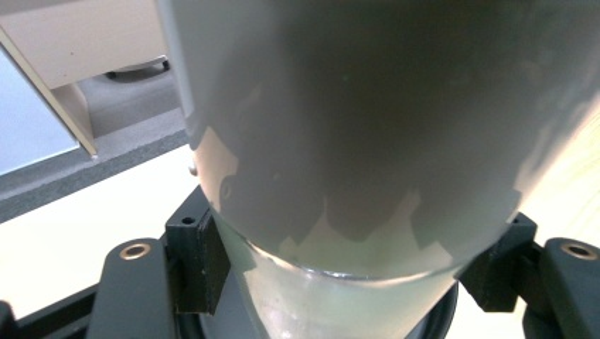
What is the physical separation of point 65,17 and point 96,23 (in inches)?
3.40

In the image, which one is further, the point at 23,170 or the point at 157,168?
the point at 23,170

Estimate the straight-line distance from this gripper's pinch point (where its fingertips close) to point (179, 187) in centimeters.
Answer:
26.8

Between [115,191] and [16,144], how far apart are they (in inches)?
46.46

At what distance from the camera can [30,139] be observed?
1.154 m

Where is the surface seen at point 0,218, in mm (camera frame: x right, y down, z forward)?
(-1083, 175, 1105)

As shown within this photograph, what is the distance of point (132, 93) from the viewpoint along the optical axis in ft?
5.375

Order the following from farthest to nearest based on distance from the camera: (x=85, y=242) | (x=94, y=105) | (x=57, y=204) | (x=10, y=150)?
(x=94, y=105), (x=10, y=150), (x=57, y=204), (x=85, y=242)

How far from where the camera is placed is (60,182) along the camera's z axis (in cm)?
121.1

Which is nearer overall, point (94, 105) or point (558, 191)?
point (558, 191)

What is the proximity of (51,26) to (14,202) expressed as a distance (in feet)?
2.191

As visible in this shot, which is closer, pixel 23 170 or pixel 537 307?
pixel 537 307

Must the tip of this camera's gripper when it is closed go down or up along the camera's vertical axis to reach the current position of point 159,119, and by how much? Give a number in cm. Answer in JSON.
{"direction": "up", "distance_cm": 24.9}

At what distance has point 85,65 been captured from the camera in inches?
44.28

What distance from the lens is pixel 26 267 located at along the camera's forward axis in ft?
0.925

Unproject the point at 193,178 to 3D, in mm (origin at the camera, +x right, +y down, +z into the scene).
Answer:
(-121, 10, 347)

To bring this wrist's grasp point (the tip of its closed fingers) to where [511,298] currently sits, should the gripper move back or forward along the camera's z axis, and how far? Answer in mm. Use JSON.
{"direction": "back", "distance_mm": 36}

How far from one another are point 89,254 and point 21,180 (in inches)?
51.61

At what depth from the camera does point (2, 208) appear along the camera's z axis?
3.716ft

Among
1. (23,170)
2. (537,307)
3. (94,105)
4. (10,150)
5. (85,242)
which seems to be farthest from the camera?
(94,105)

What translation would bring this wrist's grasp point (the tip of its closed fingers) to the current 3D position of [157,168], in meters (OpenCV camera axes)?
(-0.178, -0.009, 0.249)

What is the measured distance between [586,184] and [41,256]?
0.532 m

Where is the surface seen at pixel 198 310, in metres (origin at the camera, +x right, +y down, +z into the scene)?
(-0.026, 0.035, 0.077)

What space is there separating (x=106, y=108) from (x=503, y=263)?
1836 mm

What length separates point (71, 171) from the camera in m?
1.251

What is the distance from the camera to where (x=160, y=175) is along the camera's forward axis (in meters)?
0.355

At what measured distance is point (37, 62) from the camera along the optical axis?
3.431 ft
